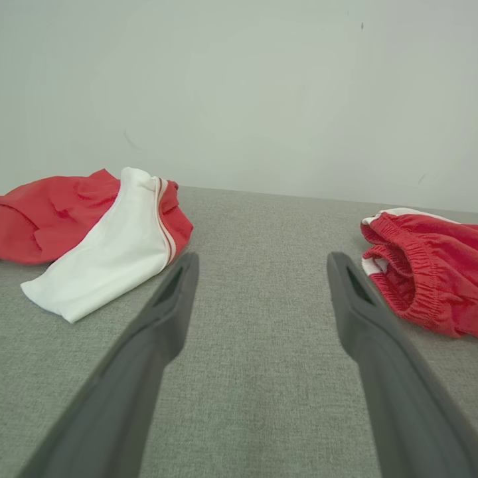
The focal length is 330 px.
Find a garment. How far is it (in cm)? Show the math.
Pixel: (136, 239)
Endpoints: (60, 314), (175, 184)
Span in the image = √((175 - 60)² + (314 - 184)²) = 174 px
Physical span ≈ 13.4 cm
Distance = focal length × physical span / span in the image = 330 × 13.4 / 174 = 25.4 cm
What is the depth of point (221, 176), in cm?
61.9
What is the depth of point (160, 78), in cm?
54.6
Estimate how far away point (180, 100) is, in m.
0.56
